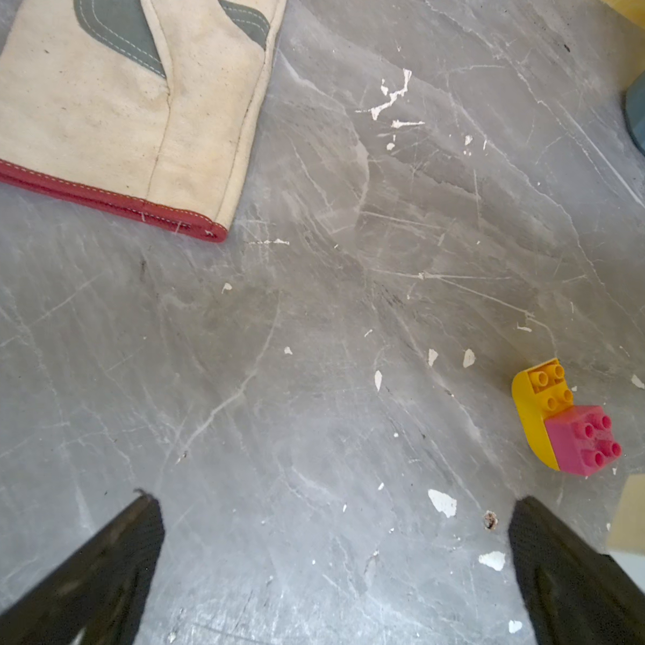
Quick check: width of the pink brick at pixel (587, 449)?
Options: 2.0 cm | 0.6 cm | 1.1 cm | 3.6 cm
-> 3.6 cm
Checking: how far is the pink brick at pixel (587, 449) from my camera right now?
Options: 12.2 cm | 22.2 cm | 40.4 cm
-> 22.2 cm
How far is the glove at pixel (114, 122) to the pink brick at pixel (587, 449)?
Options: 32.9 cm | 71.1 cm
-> 32.9 cm
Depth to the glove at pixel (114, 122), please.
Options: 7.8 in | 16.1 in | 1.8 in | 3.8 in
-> 7.8 in
